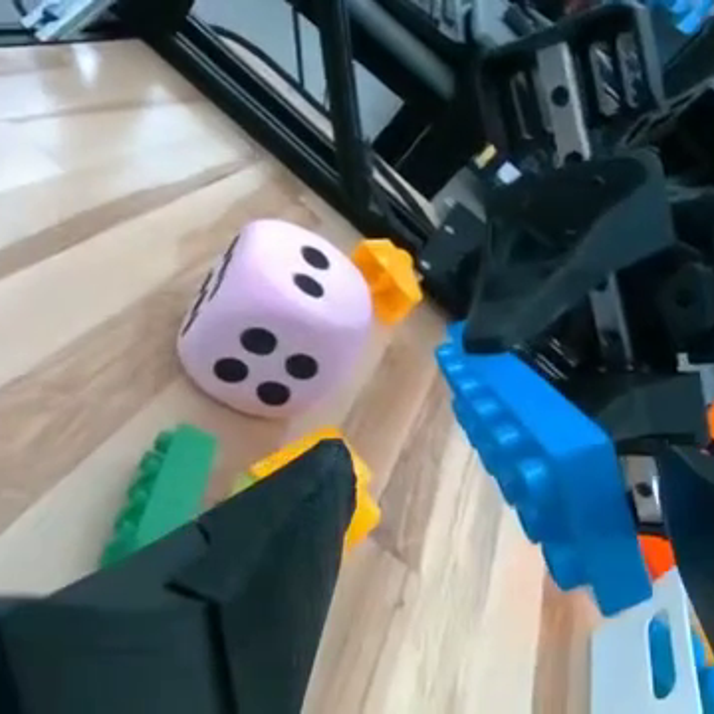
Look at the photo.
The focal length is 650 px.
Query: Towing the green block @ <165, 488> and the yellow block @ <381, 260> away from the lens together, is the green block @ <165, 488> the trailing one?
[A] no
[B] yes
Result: B
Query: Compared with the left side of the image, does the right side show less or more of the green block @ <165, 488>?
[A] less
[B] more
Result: A
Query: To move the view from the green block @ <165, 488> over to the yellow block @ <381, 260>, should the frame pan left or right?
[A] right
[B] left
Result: A
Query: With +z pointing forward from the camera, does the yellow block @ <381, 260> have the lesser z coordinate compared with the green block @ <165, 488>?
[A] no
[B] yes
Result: A
